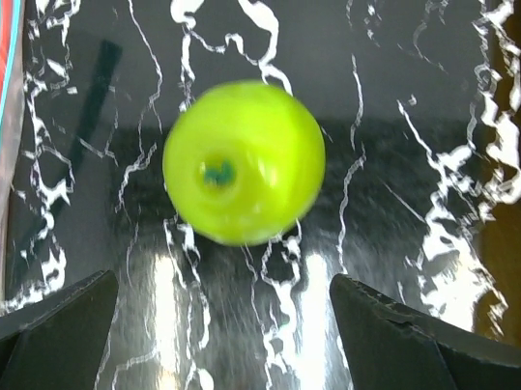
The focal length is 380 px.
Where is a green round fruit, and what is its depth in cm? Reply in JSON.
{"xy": [245, 153], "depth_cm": 15.6}
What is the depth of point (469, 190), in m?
0.226
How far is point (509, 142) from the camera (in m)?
0.222
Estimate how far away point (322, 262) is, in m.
0.235
